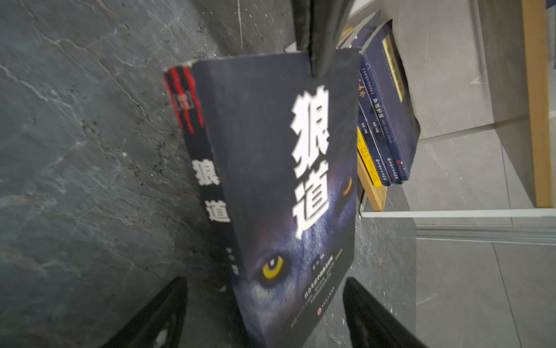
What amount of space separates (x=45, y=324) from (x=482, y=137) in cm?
77.7

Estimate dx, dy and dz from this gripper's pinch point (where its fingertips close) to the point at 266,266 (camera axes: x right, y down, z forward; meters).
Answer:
(-0.001, -0.001, 0.017)

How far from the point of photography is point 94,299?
10.1cm

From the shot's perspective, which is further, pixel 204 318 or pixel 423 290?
pixel 423 290

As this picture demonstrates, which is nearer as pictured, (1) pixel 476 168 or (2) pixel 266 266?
(2) pixel 266 266

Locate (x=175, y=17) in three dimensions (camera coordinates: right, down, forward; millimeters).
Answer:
(-75, -118, 158)

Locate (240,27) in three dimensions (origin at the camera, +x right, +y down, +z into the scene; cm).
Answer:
(-2.9, -14.7, 20.9)

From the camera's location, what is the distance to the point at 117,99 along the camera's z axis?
4.74 inches

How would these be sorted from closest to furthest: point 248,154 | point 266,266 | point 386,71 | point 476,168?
point 248,154, point 266,266, point 386,71, point 476,168

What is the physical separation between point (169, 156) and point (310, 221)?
110mm

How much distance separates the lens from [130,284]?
11.2cm

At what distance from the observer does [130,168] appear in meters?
0.119

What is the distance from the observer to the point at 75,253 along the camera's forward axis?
3.89 inches

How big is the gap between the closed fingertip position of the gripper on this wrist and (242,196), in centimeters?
4.3

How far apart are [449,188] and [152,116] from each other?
797mm

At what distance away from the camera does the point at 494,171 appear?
0.520 metres

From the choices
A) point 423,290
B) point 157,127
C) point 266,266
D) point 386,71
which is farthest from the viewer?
point 423,290

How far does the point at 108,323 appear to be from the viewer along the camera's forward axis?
10.4cm

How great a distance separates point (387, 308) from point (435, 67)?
1.717 feet

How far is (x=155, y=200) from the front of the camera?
0.414ft

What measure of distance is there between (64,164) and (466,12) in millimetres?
664

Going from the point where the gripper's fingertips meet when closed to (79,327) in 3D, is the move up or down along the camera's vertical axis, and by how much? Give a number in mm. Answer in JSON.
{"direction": "down", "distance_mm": 20}

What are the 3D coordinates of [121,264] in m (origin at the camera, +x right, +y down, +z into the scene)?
(-0.083, 0.048, 0.111)

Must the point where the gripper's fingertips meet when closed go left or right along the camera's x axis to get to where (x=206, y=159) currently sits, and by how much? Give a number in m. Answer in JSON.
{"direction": "left", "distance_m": 0.025}

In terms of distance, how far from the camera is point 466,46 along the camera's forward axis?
0.422m

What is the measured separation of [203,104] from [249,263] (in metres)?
0.075

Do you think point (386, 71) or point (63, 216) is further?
point (386, 71)
